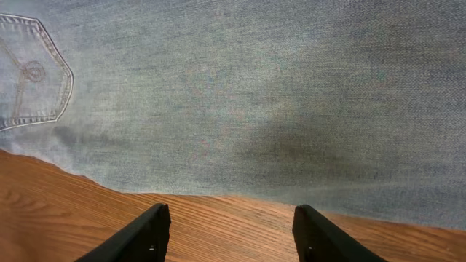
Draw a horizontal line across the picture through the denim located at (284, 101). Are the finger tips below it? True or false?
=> True.
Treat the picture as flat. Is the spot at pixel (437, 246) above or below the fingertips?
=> The spot at pixel (437, 246) appears below the fingertips in the picture.
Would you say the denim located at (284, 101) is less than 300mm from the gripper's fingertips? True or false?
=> True.
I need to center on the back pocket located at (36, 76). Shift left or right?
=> That's left.
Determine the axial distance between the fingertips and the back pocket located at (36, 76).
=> Roughly 21.2cm.
